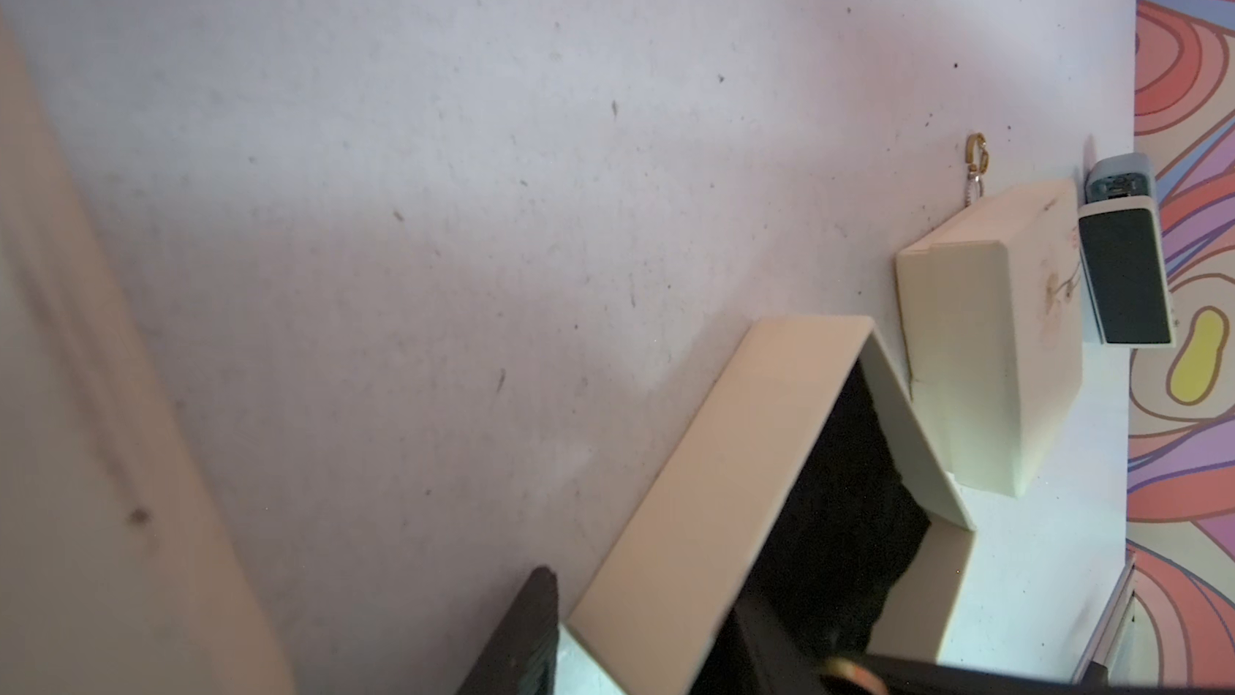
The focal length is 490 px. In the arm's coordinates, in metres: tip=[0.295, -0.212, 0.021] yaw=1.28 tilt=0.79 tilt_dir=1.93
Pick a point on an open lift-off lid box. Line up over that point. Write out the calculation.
Open lift-off lid box: at (698, 497)
Going straight down, the gripper lands at: (635, 599)
Error right in the image ≈ 0.018 m
Error up in the image ≈ 0.015 m
Image right, in the arm's axes = (cos(yaw), sin(yaw)) = (cos(1.28), sin(1.28)) = (0.287, 0.958)
Image up, in the arm's axes = (-sin(yaw), cos(yaw)) = (-0.958, 0.287)
Move = error right × image right + error up × image up = 0.018 × (0.287, 0.958) + 0.015 × (-0.958, 0.287) = (-0.009, 0.022) m
Goal = tip + move = (0.295, -0.212) + (-0.009, 0.022) = (0.286, -0.190) m
Distance to move = √((-0.009)² + 0.022²) = 0.024 m
Lined up already (within 0.02 m)? 0.024 ≥ 0.02, so no
